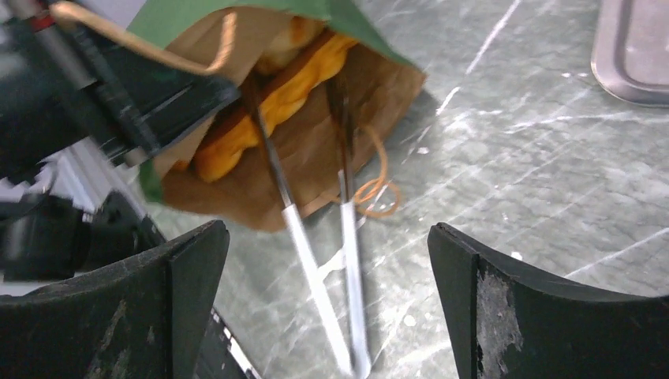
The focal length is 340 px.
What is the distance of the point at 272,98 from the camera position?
0.300m

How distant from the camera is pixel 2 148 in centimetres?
16.3

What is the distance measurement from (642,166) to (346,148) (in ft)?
0.712

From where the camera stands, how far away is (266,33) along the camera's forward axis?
0.754ft

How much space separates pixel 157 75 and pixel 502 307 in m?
0.211

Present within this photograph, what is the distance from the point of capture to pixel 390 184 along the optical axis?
0.306 m

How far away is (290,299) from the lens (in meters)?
0.324

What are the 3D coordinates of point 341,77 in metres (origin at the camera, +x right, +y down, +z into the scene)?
(0.001, -0.102, 0.317)

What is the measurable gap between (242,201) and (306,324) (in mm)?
125

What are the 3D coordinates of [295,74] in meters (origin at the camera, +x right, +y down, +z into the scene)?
(-0.040, -0.099, 0.300)

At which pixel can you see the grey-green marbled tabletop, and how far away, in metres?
(537, 174), 0.255 metres

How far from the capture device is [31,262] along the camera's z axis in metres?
0.314

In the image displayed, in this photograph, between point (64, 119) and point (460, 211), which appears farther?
point (460, 211)

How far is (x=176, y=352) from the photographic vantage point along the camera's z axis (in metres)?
0.103

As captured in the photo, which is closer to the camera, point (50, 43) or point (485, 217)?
point (50, 43)

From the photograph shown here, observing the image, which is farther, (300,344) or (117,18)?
(117,18)

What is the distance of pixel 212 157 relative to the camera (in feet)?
0.969

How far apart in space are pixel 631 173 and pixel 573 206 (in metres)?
0.041
